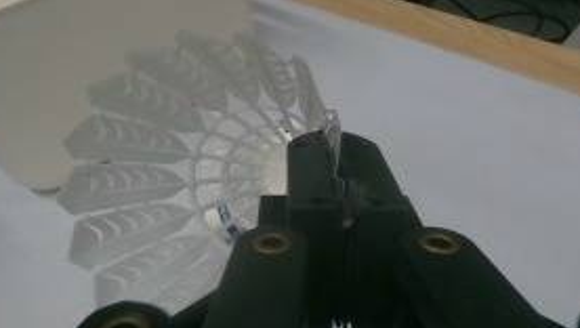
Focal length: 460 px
the surface at (566, 282)–the surface at (80, 91) distance	0.328 meters.
the surface at (402, 51)–the surface at (320, 205) distance	0.388 meters.
the surface at (566, 15)–the surface at (282, 259) distance	1.875 meters.
depth to the surface at (80, 91)	0.307 meters.
depth to the surface at (51, 144)	0.314 meters.
the surface at (402, 51) depth from viewpoint	0.438 meters.
depth to the surface at (320, 205)	0.082 meters.
